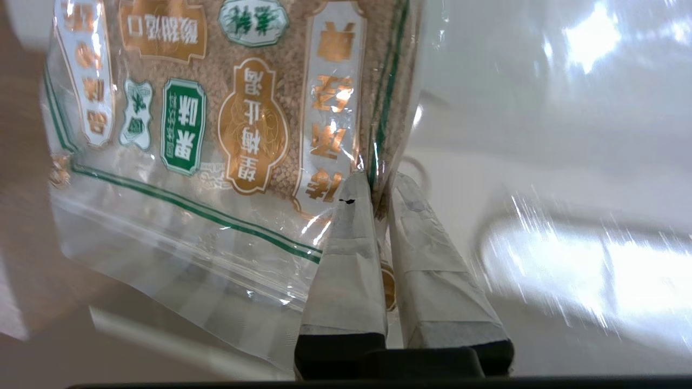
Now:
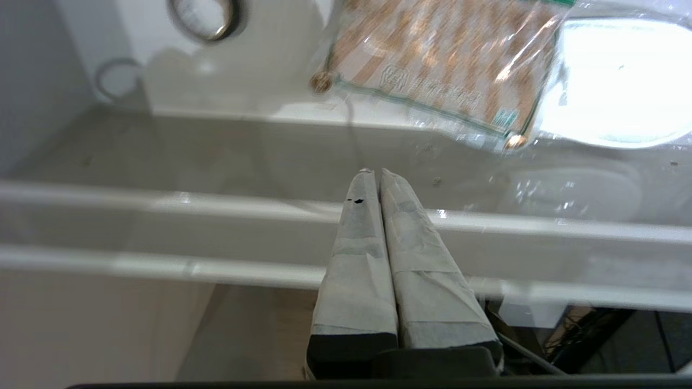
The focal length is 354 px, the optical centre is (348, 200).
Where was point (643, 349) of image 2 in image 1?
out of view
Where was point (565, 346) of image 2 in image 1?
out of view
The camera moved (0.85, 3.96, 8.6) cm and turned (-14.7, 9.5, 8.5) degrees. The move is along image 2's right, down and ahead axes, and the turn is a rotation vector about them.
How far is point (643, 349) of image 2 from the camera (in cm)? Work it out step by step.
Match in image 1: out of view, so can't triangulate
Estimated depth ≈ 98.1 cm
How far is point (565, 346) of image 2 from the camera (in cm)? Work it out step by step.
Match in image 1: out of view, so can't triangulate
Estimated depth ≈ 127.2 cm
